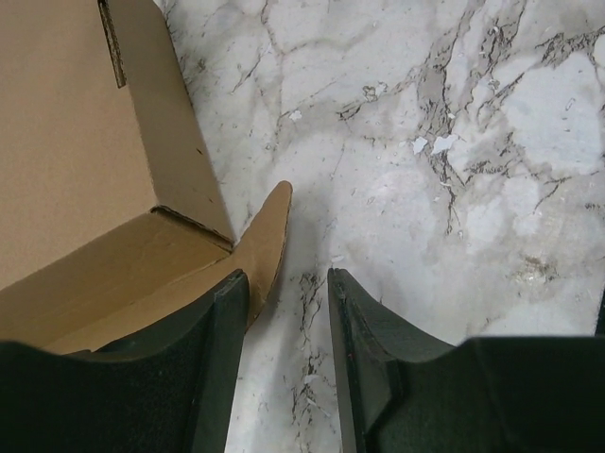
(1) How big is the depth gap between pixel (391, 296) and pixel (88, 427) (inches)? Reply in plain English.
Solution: Pixel (391, 296) is 4.6 inches farther back.
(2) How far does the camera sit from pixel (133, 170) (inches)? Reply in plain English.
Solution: Close to 5.5 inches.
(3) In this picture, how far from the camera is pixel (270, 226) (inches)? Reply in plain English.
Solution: I'd say 6.2 inches.
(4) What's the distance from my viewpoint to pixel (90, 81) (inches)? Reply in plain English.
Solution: Its depth is about 6.3 inches.
